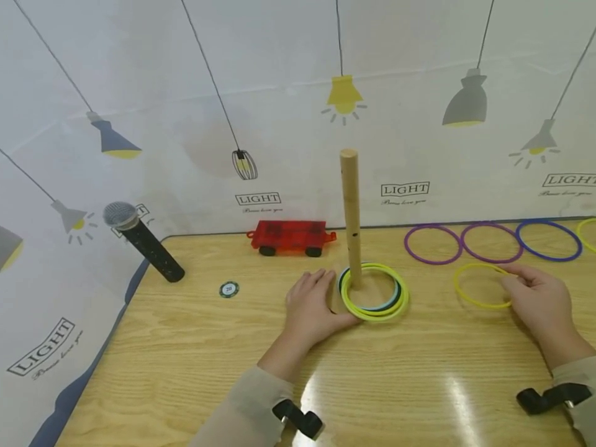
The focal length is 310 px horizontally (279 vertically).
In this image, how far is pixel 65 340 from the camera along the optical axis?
19.27 inches

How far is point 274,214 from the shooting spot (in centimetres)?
67.1

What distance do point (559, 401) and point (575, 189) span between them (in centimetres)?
40.8

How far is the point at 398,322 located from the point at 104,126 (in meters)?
0.610

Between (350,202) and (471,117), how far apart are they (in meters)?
0.275

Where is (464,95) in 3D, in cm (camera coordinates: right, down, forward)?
(24.8, -21.2, 45.5)

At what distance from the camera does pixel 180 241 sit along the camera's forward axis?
2.453 feet

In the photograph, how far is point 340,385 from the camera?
0.464 meters

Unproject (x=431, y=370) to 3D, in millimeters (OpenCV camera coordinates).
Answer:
(202, 246, 461)

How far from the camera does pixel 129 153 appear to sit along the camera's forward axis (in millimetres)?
567

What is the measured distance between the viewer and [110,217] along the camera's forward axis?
50.7 centimetres

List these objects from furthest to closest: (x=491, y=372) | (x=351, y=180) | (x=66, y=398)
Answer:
(x=66, y=398) → (x=491, y=372) → (x=351, y=180)

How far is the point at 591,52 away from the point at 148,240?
28.93 inches

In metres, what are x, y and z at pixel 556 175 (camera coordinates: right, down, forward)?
(0.460, -0.095, 0.537)

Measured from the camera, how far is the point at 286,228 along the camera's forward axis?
67.1 centimetres

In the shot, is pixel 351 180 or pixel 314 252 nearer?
pixel 351 180

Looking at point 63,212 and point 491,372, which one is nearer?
point 491,372

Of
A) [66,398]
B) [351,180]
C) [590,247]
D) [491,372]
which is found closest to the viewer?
[351,180]

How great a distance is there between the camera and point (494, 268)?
51.1cm

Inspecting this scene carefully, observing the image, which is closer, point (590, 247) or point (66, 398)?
point (66, 398)

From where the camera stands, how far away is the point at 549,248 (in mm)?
568

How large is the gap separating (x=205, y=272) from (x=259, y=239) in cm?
13.9

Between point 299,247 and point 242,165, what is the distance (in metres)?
0.212
